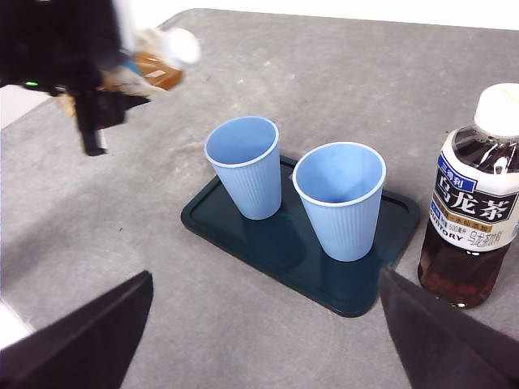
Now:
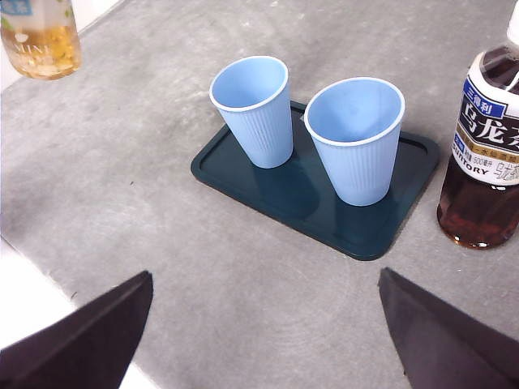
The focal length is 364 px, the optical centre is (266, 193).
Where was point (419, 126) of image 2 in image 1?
[400, 186]
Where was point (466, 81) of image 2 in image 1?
[440, 156]
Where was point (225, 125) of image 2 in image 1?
[216, 176]
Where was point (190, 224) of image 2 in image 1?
[177, 273]
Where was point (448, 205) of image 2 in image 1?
[428, 264]
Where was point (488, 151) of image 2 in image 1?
[462, 220]
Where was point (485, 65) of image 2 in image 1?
[457, 143]
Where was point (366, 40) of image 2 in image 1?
[351, 102]
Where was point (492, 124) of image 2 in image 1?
[464, 196]
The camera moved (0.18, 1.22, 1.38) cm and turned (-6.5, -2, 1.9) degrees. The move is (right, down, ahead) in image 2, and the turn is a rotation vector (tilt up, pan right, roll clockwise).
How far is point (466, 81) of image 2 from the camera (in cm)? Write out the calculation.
Same point in image 1: (440, 156)
Lens distortion: small
Corrected for the turn = (440, 156) rotated by (6.5, 2, -1.9) degrees = (457, 106)
Disparity in y = 106 - 81 = 25 px
Pixels from centre = 106 - 193 = -87 px
Depth = (focal length · move down - pixels from centre · move ahead) / disparity = (364 · 1.22 - (-87) · 1.38) / 25 = (444.08 - (-120.06)) / 25 = 564.14 / 25 = 22.6 cm
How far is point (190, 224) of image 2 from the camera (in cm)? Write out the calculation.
Same point in image 1: (177, 273)
Lens distortion: small
Corrected for the turn = (177, 273) rotated by (6.5, 2, -1.9) degrees = (194, 233)
Disparity in y = 233 - 224 = 9 px, too small to triangulate
Estimated depth ≈ 42.2 cm
